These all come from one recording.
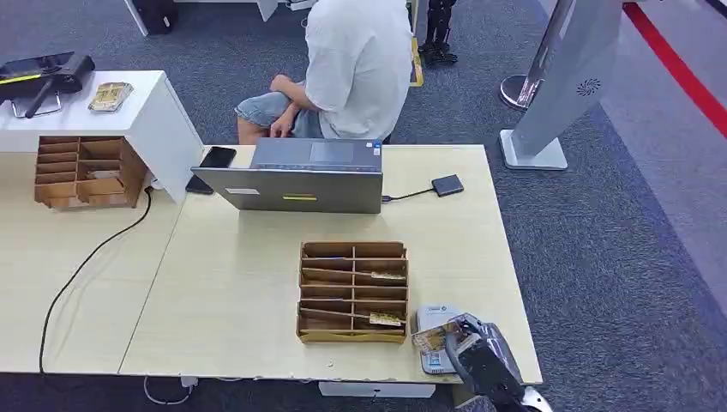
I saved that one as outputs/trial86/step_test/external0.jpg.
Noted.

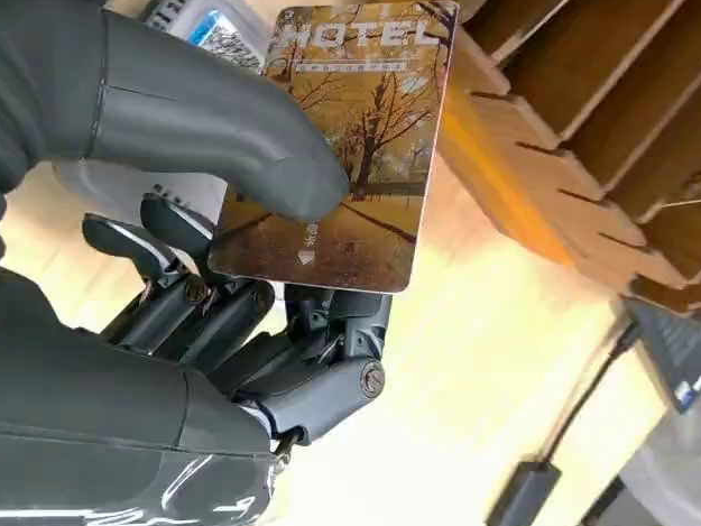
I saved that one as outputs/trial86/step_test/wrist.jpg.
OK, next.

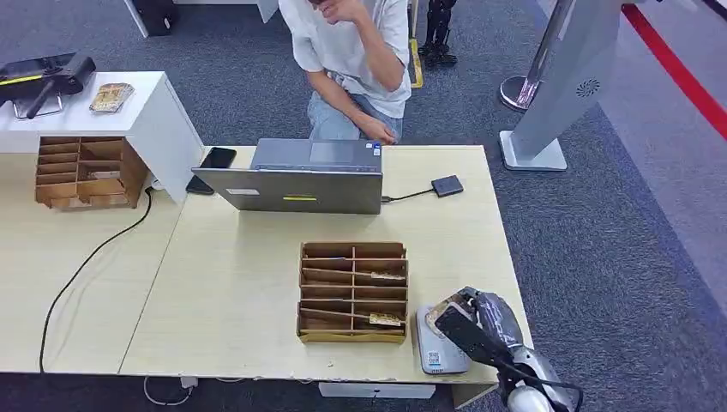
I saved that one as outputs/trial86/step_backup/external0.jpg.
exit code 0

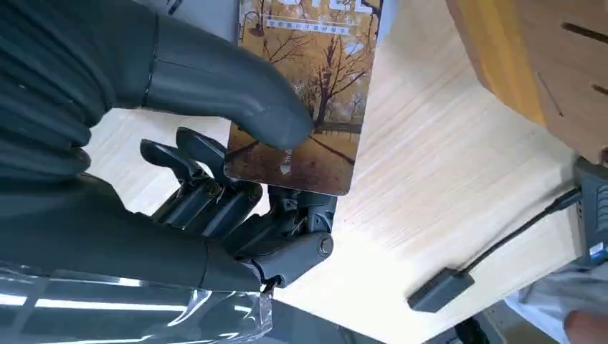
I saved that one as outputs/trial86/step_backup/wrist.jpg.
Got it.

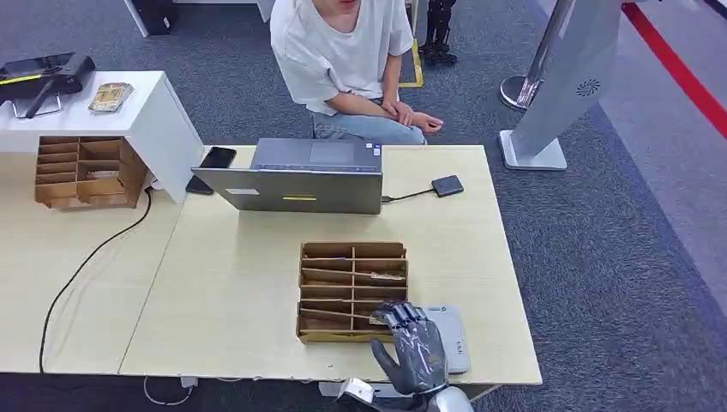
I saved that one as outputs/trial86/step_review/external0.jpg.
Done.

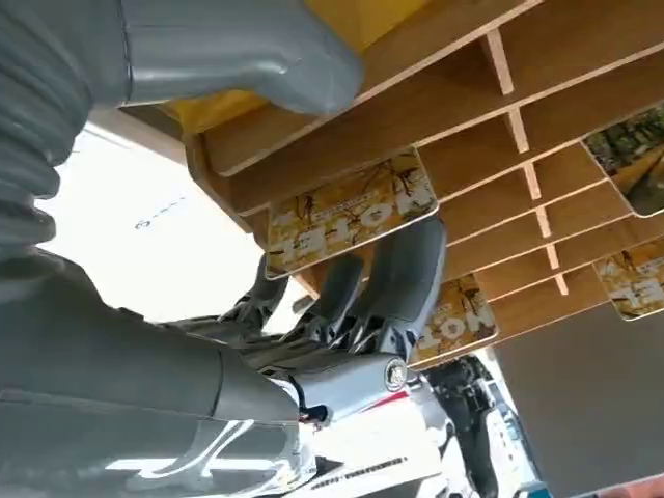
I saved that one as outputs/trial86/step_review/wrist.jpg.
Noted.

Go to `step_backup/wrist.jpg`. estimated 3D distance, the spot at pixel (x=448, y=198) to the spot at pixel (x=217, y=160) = 22.8 cm
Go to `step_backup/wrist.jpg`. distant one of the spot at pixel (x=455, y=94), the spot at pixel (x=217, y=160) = the spot at pixel (x=455, y=94)
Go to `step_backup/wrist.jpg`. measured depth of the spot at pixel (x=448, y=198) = 28.7 cm
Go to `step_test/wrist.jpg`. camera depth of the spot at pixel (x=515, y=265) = 32.5 cm
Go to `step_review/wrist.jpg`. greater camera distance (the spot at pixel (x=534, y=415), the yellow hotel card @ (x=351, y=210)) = the spot at pixel (x=534, y=415)
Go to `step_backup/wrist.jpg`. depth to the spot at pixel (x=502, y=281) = 46.6 cm
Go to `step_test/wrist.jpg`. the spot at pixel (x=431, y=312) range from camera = 29.9 cm
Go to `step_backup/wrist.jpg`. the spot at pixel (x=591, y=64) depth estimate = 10.8 cm
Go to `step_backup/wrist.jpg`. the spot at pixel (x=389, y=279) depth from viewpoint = 36.8 cm
